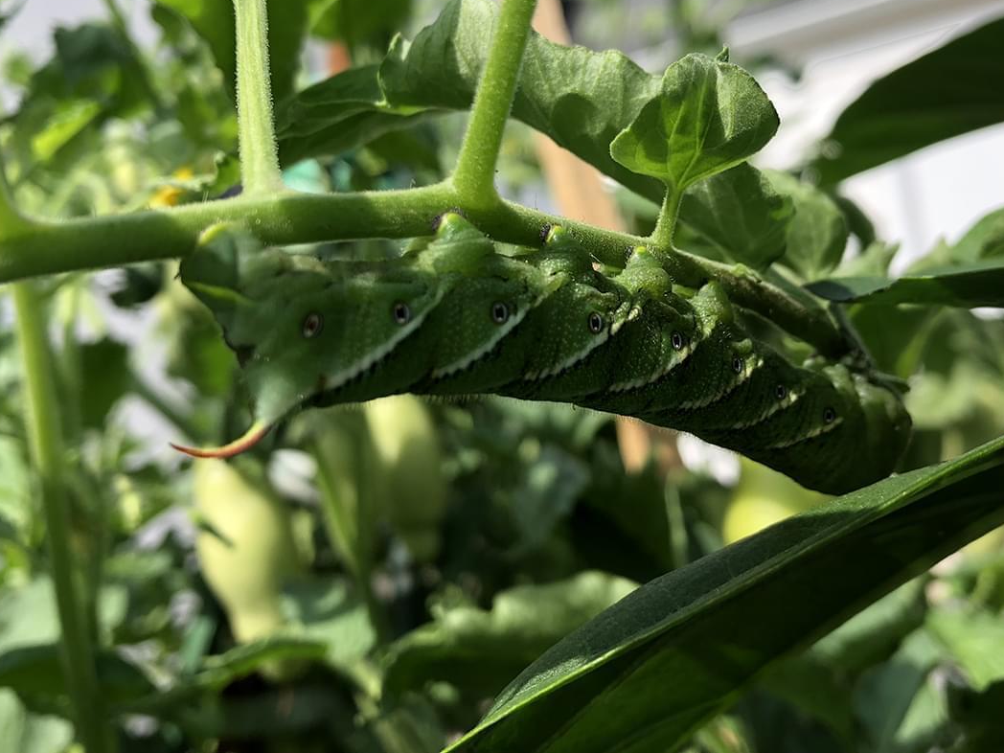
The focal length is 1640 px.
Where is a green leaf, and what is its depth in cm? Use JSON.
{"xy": [580, 116], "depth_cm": 19.4}
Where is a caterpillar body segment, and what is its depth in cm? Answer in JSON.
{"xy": [536, 346], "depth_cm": 19.7}
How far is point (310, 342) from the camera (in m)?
0.180
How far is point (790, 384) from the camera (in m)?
0.217
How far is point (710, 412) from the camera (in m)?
0.215
